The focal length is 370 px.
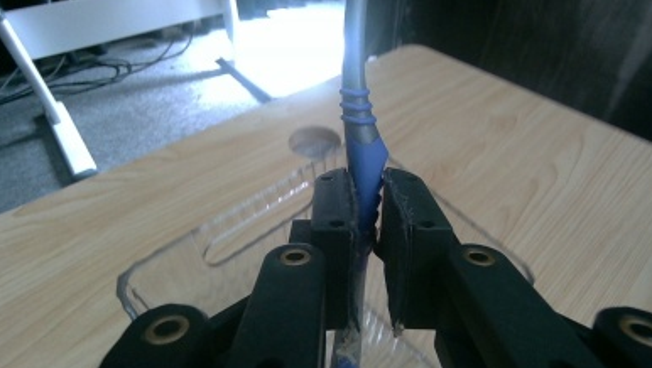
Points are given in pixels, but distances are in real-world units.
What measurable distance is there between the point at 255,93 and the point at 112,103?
0.53 meters

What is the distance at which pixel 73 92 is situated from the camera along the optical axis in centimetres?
142.3

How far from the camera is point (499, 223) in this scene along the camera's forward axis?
0.914ft

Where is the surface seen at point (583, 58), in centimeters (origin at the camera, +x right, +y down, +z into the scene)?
(77.7, -38.0, 109.1)

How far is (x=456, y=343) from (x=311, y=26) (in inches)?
82.78

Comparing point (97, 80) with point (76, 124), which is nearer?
point (76, 124)

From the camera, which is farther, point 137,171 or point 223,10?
point 223,10

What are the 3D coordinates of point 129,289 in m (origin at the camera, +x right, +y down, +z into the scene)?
(-0.052, 0.028, 0.096)

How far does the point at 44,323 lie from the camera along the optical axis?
218mm

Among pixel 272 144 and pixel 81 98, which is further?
pixel 81 98

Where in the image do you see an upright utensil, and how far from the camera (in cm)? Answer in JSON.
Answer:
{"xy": [360, 139], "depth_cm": 9.9}

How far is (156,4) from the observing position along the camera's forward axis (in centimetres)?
125.7

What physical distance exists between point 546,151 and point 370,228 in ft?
1.02

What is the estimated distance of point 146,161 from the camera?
0.32m

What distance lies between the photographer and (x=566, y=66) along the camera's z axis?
1.14 meters

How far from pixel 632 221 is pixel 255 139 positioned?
0.32 m

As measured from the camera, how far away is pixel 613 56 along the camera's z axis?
1.03 meters

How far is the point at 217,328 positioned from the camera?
0.208 feet
